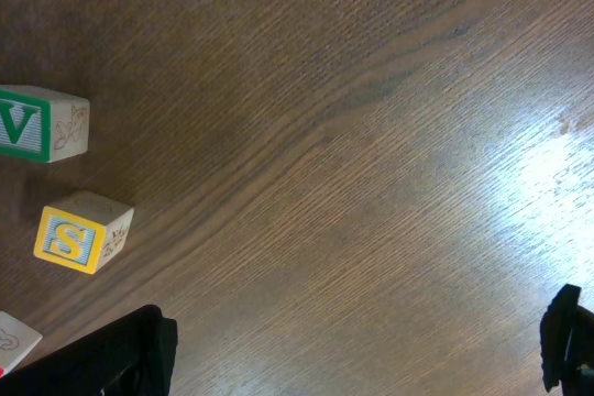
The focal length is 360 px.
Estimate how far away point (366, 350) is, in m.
0.253
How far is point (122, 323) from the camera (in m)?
0.077
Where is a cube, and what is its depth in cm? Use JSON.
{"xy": [85, 221], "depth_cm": 17.9}
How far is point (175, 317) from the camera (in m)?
0.234
